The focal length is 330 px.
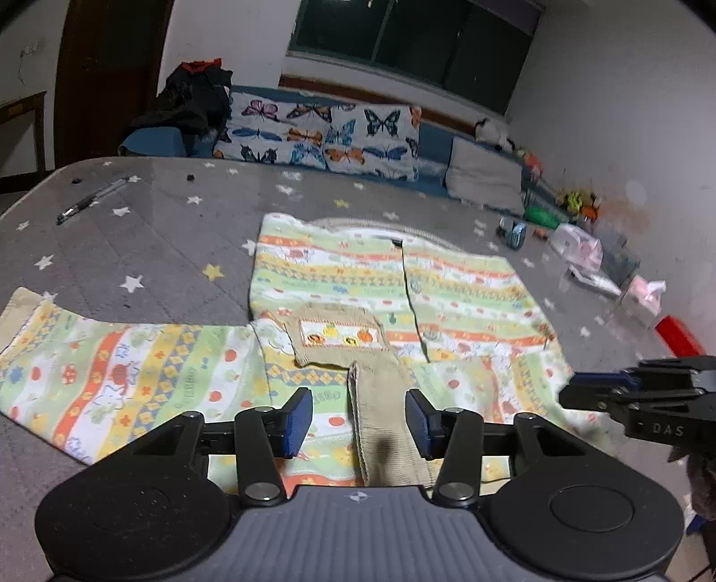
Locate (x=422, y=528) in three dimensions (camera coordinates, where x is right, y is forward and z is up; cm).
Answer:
(1.1, 5.1, -3.9)

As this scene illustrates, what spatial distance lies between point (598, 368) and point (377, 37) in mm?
2881

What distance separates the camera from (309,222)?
0.402m

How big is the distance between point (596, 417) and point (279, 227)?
0.395 metres

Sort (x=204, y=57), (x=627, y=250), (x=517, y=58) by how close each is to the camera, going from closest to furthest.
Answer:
(x=204, y=57) → (x=627, y=250) → (x=517, y=58)

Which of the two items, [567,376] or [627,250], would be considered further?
[627,250]

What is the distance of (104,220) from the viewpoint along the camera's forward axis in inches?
11.77

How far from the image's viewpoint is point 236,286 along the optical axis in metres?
0.277

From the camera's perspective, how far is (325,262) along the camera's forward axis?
1.114ft

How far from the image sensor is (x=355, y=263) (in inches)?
14.00

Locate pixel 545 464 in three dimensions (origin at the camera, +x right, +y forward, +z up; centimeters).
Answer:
(4.4, 6.5, -3.5)

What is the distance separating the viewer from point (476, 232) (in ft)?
1.797

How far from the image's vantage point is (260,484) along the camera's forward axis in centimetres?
6.2

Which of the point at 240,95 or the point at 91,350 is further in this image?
the point at 240,95

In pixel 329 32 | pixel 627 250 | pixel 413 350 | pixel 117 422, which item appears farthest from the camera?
pixel 329 32

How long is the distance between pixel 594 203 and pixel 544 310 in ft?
6.695

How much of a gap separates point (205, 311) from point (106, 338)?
0.284 feet

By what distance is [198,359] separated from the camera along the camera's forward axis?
19.7 cm

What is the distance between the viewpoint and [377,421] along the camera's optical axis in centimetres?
18.9

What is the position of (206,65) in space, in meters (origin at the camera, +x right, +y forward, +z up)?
(-0.839, 1.297, 1.360)

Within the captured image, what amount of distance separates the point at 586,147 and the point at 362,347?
259.1cm

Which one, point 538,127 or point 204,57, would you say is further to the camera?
point 538,127

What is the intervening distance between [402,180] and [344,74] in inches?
42.93
